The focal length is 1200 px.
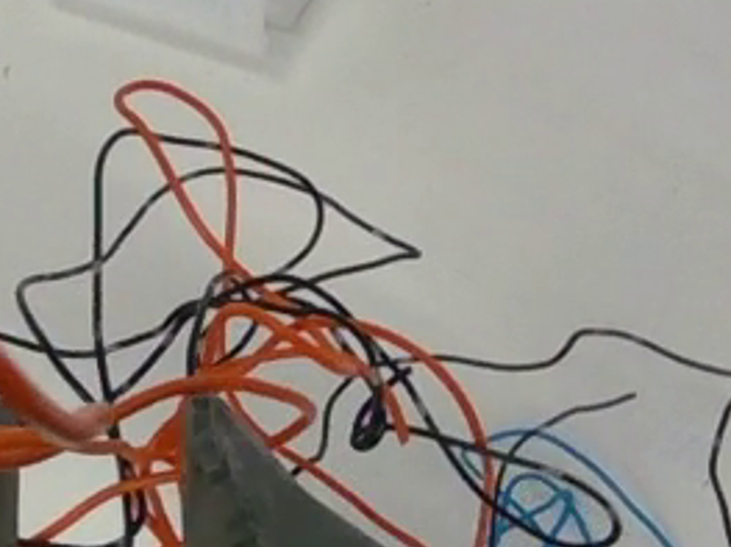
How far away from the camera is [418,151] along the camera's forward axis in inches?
17.08

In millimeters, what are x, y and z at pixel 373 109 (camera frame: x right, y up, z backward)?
(0, 60, -445)

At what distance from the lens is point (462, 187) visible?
1.395ft

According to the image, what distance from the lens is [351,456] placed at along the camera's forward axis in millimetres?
395

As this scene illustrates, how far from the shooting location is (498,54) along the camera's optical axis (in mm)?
443

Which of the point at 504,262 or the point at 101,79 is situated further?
the point at 101,79

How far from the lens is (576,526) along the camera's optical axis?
372 millimetres

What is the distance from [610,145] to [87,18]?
21.9cm

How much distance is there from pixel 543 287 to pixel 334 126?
0.323ft

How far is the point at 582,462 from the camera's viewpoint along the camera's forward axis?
1.244 feet

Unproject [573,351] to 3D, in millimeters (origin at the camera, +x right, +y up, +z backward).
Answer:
(61, -24, -393)

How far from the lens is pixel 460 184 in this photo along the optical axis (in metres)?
0.42

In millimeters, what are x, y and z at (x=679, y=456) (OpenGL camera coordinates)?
(87, -53, -374)

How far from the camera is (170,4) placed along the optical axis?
17.51 inches

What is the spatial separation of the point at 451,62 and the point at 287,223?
0.08 meters

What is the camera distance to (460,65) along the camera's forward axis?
1.460ft

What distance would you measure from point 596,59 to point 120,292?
0.18 m

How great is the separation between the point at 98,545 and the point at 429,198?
0.540 ft

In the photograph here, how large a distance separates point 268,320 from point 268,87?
98 mm
